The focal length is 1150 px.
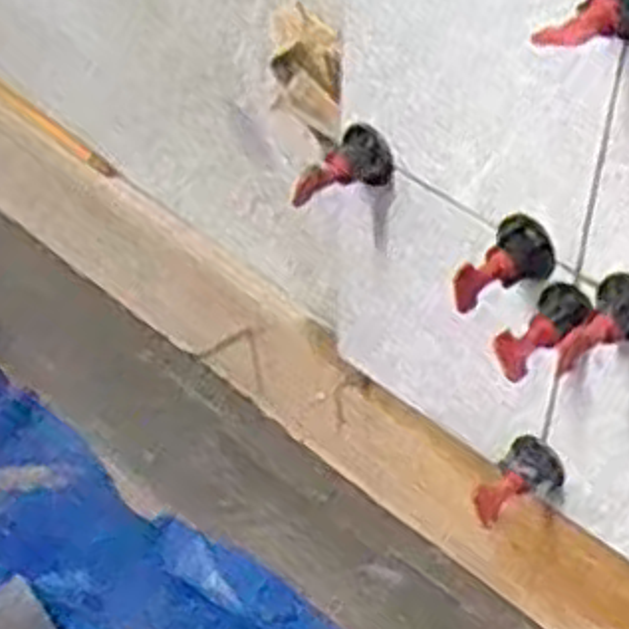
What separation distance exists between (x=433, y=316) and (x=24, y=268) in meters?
0.64

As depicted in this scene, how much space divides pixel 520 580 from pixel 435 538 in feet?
0.22

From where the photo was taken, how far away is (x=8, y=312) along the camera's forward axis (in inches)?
47.63

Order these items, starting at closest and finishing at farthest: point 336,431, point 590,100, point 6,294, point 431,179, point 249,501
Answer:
point 590,100, point 431,179, point 336,431, point 249,501, point 6,294

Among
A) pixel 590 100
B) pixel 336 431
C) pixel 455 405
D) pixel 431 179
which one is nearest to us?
pixel 590 100

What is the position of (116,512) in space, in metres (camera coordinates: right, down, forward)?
(-0.184, 0.186, 1.088)

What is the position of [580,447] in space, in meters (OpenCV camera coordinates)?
(0.133, 0.066, 0.566)

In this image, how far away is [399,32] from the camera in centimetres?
53.3

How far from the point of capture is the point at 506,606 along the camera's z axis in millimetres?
721

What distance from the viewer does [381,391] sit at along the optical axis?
0.68 metres

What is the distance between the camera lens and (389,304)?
0.64 metres

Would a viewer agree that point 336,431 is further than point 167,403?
No

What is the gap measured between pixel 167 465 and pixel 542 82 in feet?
2.16

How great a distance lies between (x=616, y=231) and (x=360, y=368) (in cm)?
23.2

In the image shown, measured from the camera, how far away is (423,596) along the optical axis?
0.81m

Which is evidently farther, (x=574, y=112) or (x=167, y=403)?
(x=167, y=403)

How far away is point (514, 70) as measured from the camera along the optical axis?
0.49 m

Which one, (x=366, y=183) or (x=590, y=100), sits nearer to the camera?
(x=590, y=100)

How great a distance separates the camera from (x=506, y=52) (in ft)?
1.59

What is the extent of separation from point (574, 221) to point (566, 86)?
61 millimetres

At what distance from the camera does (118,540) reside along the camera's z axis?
1.06 meters

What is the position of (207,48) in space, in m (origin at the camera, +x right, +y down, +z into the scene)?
(-0.061, -0.155, 0.710)

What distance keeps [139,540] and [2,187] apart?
335 millimetres
